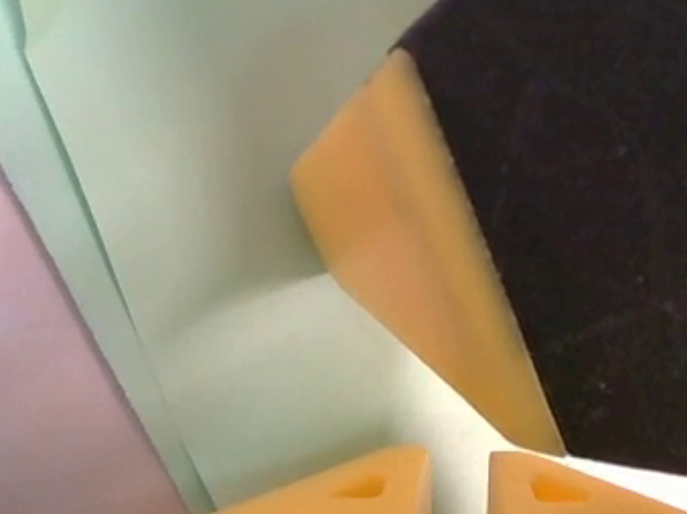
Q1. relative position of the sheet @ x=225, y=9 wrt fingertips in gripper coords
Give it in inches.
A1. left: 1.1 inches, then up: 2.0 inches, then forward: 0.9 inches

